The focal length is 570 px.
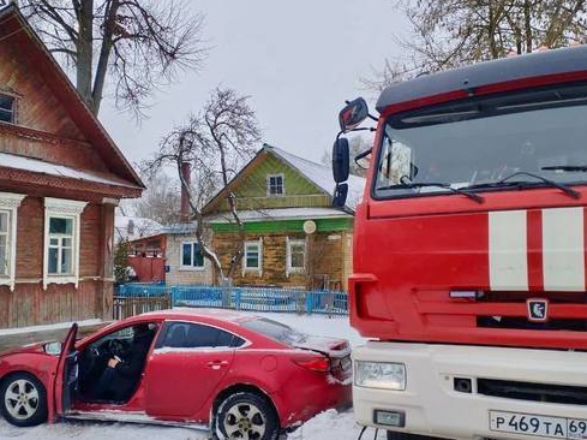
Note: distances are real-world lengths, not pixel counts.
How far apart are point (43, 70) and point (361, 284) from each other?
12113mm

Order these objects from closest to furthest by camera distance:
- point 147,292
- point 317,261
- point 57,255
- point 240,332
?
point 240,332, point 57,255, point 147,292, point 317,261

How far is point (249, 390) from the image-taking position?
223 inches

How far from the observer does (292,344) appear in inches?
233

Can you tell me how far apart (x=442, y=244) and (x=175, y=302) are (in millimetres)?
18643

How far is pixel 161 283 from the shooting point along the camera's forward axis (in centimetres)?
3028

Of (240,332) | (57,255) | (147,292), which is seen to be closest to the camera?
(240,332)

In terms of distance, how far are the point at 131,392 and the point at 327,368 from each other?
2.46 metres

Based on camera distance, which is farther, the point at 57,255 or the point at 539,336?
the point at 57,255

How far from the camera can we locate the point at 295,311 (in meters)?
19.6

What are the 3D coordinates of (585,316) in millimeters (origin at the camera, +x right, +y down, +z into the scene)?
(1523, 507, 3004)

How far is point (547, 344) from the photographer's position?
10.1 feet

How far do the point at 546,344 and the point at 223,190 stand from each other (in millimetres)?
25723

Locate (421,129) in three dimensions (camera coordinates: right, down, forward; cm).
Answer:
(87, -61, 392)

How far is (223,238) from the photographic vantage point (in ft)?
97.0

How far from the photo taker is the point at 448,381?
3233mm

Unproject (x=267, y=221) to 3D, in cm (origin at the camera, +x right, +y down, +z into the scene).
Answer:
(-128, 11, 2769)

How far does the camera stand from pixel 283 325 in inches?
273

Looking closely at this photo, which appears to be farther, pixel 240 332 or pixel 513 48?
pixel 513 48

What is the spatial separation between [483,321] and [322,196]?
24430 millimetres

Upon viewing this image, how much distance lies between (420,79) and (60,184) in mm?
9939

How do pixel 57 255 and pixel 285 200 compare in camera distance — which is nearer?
pixel 57 255

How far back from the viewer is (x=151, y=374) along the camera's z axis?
6056 millimetres
